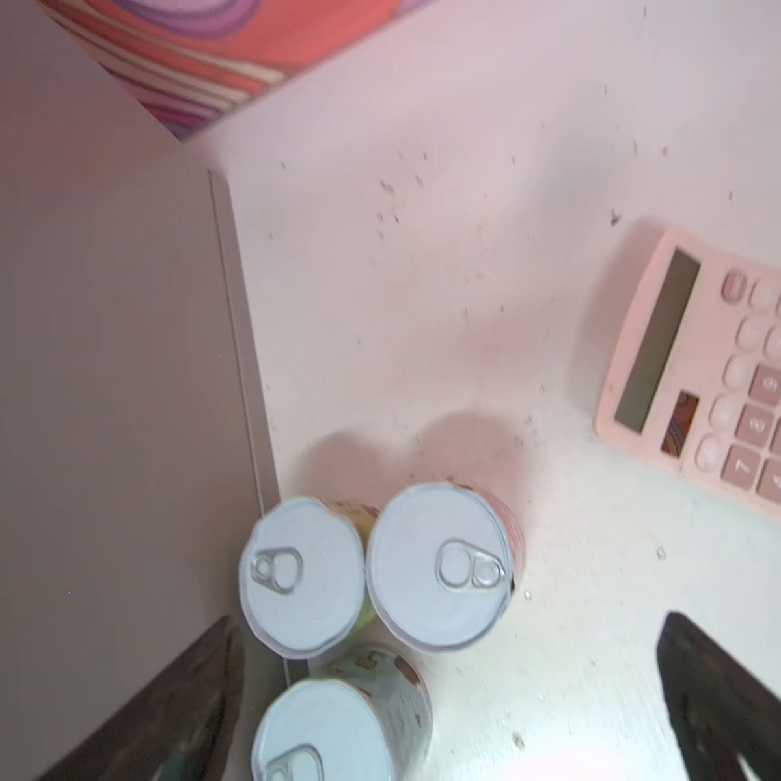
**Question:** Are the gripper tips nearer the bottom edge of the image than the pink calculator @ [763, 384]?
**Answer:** yes

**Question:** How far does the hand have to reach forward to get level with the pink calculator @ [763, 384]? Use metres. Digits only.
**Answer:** 0.142

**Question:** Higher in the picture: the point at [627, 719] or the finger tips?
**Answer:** the finger tips

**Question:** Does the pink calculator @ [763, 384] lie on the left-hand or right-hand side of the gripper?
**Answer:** right

